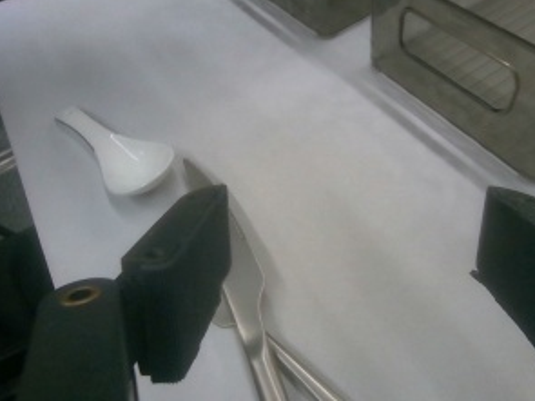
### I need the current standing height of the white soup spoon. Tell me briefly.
The white soup spoon stands 1.6 cm high.

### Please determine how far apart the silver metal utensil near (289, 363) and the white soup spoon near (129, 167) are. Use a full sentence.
The distance separating the silver metal utensil near (289, 363) and the white soup spoon near (129, 167) is roughly 15.4 cm.

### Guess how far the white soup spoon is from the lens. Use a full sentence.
The white soup spoon lies at roughly 24.4 cm from the camera.

